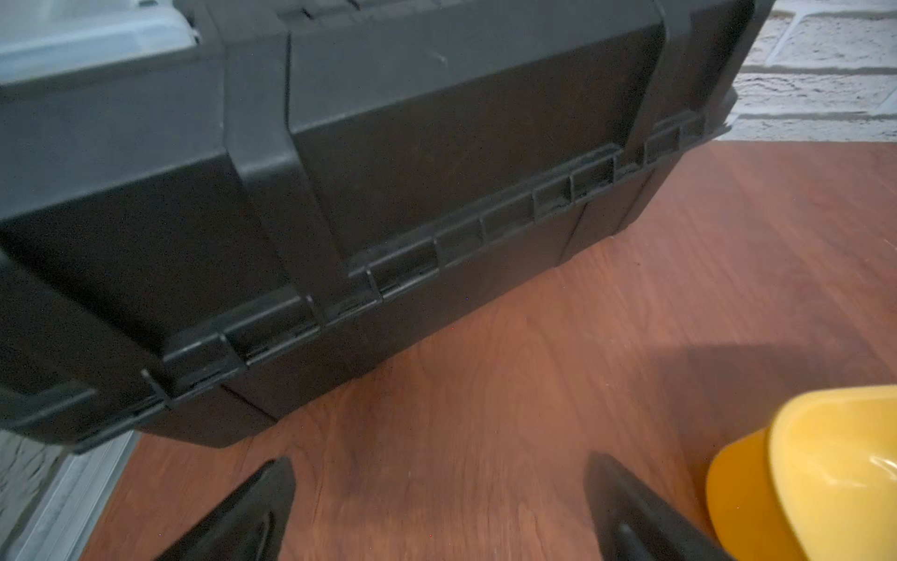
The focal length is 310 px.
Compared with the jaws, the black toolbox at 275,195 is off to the left.
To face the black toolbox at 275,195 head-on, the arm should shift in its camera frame up.
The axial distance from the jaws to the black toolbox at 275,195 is 1.3 inches.
